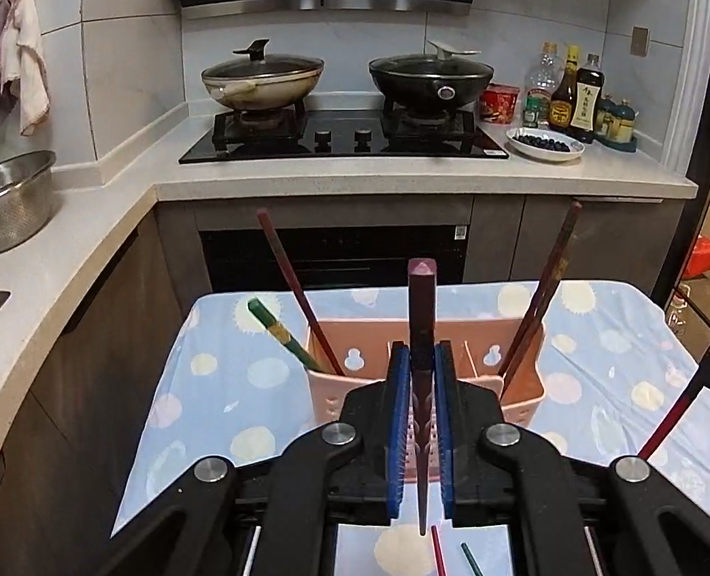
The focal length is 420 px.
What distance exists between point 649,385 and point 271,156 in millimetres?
834

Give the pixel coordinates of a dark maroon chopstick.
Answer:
[422,340]

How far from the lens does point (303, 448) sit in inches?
3.05

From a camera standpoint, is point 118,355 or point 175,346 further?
point 118,355

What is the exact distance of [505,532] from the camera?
1.003 feet

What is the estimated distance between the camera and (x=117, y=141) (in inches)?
32.94

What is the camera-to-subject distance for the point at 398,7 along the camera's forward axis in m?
1.040

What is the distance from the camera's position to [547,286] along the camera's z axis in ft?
1.005

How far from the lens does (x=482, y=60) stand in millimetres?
1168

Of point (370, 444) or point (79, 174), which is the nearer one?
point (370, 444)

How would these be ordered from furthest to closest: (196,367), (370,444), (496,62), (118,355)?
1. (496,62)
2. (118,355)
3. (196,367)
4. (370,444)

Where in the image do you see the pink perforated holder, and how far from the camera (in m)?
(516, 388), 0.350 m

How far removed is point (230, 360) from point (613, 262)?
967 mm

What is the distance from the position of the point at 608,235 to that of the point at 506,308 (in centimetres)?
57.7

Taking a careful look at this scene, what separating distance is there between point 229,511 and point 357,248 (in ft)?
2.809

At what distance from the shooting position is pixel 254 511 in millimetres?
69

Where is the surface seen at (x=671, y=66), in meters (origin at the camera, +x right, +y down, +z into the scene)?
(0.870, -0.612, 0.796)

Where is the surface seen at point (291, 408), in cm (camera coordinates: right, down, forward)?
(-6.9, 12.8, 42.8)

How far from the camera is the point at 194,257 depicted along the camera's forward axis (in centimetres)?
90.9
